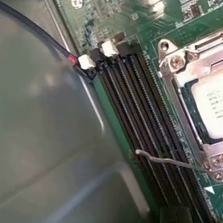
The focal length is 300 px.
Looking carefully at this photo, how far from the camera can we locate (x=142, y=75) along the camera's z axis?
201 mm

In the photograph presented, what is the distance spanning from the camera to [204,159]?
0.20 meters

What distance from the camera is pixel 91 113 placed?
0.721ft

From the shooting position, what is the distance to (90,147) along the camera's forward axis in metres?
0.20

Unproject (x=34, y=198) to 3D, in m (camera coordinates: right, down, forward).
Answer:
(-0.039, 0.045, 0.158)

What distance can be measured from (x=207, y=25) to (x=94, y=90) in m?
0.09

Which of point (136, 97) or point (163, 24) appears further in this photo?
point (136, 97)

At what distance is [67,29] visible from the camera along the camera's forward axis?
0.746 ft

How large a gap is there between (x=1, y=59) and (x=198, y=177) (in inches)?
5.77

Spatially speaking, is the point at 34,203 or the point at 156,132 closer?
the point at 34,203

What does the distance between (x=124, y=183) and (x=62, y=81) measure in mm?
88

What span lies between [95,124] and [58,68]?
46mm

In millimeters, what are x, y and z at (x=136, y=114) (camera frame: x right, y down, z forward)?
(18, 3, 210)

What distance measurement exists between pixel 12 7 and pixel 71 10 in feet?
0.15

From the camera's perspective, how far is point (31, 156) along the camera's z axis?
165mm

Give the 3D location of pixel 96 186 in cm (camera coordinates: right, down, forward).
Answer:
(-1.0, 5.0, 19.8)

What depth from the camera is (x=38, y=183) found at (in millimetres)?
163

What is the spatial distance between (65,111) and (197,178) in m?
0.10

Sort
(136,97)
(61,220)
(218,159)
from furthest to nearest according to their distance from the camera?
(136,97)
(218,159)
(61,220)

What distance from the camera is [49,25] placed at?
21.6cm

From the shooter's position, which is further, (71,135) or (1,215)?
(71,135)

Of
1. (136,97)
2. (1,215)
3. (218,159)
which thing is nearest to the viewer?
(1,215)

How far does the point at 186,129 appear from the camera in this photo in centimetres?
19.9
